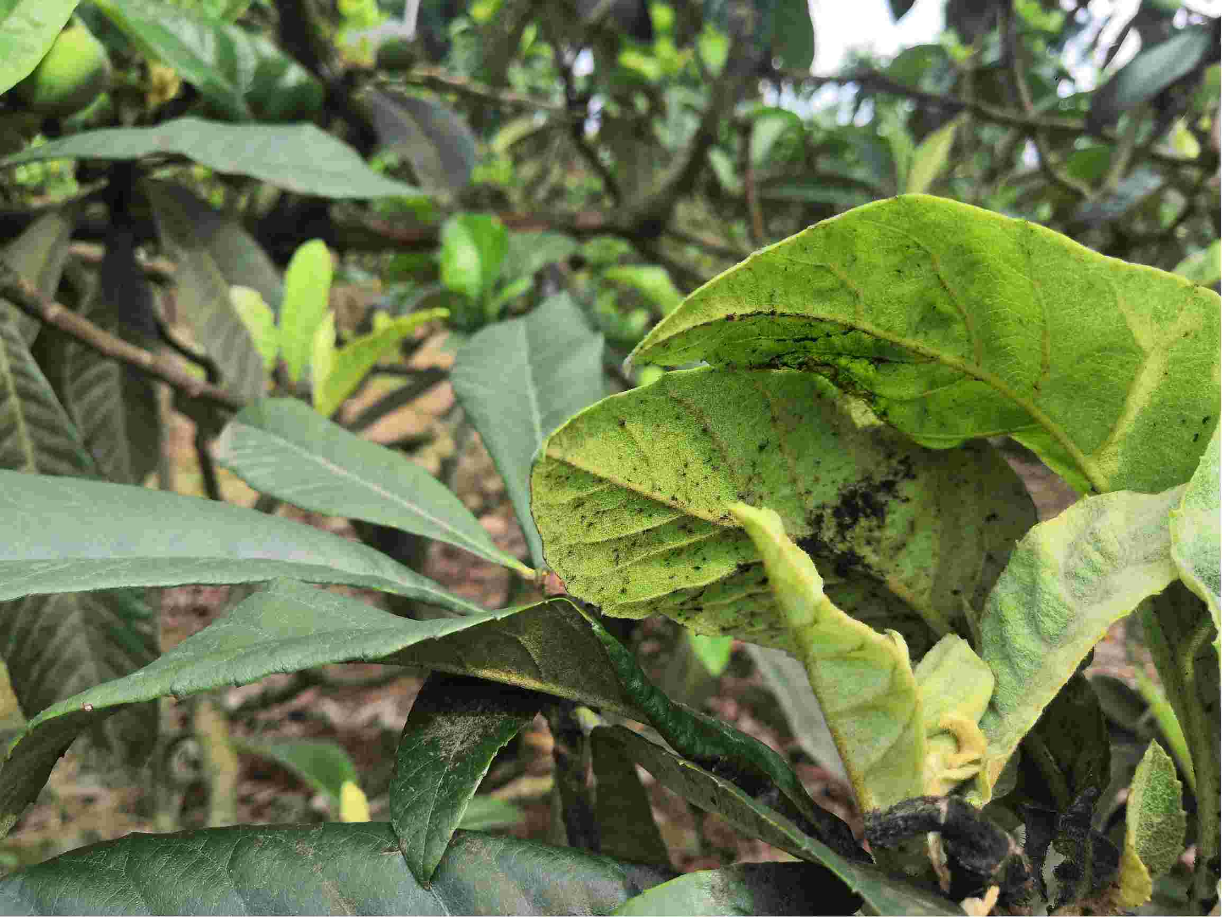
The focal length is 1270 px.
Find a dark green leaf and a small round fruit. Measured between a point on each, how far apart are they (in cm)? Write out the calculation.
Dark green leaf: pixel (346, 477), depth ≈ 33.2 cm
Small round fruit: pixel (66, 75), depth ≈ 42.8 cm
Difference in the image plane ≈ 17.6 cm
Depth difference = 42.8 − 33.2 = 9.6 cm
Total distance = √(difference in the image plane² + depth difference²) = √(17.6² + 9.6²) = 20.0 cm
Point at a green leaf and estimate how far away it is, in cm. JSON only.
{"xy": [789, 464], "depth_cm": 25.6}
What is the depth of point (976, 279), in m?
0.231
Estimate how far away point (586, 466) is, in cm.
24.2
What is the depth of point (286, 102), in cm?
53.4
